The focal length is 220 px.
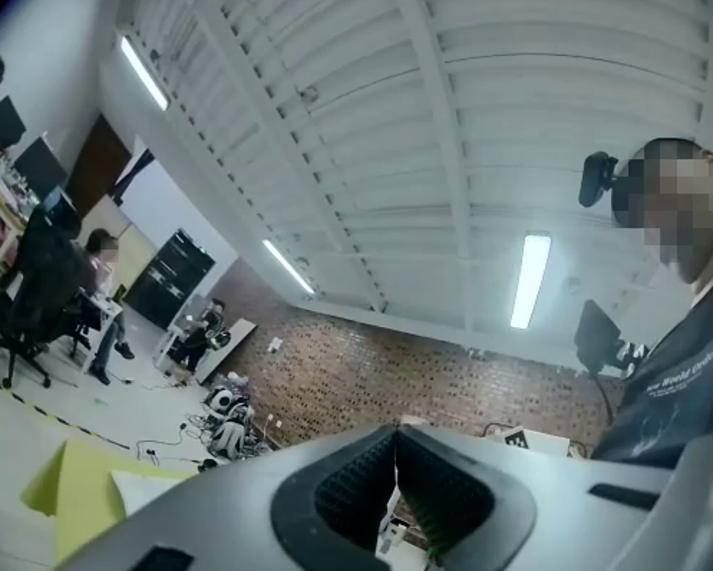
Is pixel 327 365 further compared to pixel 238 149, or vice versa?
pixel 327 365

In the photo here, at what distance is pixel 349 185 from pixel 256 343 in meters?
3.894

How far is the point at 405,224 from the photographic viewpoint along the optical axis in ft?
7.279

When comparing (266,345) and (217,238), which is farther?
(217,238)

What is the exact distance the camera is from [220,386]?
129.41 inches

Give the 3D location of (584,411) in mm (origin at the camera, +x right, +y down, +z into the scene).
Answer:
(2504, 1340, 1350)

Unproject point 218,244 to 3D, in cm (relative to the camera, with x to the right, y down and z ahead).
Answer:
(-547.4, -170.9, 819.2)

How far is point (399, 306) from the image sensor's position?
356.7cm

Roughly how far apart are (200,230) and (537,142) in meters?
9.714

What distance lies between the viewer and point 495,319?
8.264 ft

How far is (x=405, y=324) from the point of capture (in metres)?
3.265

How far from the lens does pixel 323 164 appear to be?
2142 millimetres

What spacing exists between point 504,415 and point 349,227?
9.567 ft

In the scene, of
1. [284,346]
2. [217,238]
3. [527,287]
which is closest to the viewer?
[527,287]

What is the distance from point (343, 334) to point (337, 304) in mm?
761

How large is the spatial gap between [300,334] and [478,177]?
150.02 inches

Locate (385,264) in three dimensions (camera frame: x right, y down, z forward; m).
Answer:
(0.383, -0.286, 2.929)

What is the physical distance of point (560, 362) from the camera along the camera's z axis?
1836 mm

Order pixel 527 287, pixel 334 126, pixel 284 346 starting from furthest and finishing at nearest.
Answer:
1. pixel 284 346
2. pixel 334 126
3. pixel 527 287

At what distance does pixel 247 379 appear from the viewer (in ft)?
12.993

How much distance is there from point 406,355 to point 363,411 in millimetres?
987

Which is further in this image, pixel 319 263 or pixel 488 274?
pixel 319 263

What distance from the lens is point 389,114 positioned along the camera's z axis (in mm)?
1455
